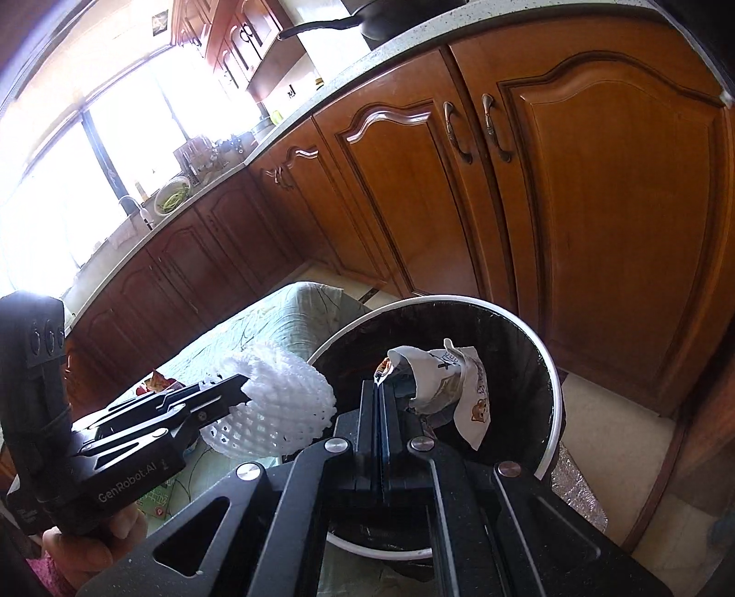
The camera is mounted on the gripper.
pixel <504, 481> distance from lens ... 6.1 centimeters
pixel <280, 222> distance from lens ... 145.7 centimeters
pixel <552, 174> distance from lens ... 30.1 centimeters
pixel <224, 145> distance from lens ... 138.5 centimeters
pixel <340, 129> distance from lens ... 55.9 centimeters
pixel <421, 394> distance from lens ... 11.5 centimeters
